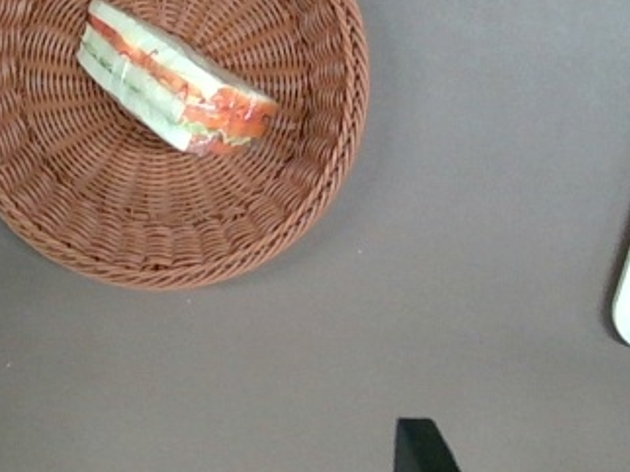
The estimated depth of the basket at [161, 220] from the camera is 57.5 centimetres.
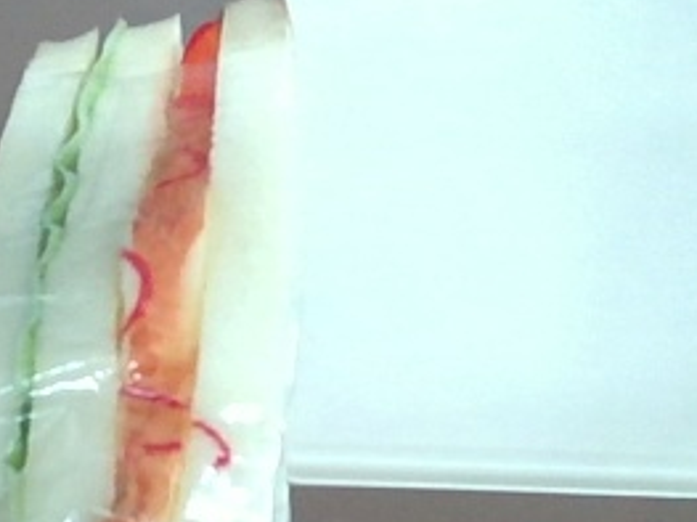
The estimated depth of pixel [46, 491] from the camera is 13.1 centimetres.
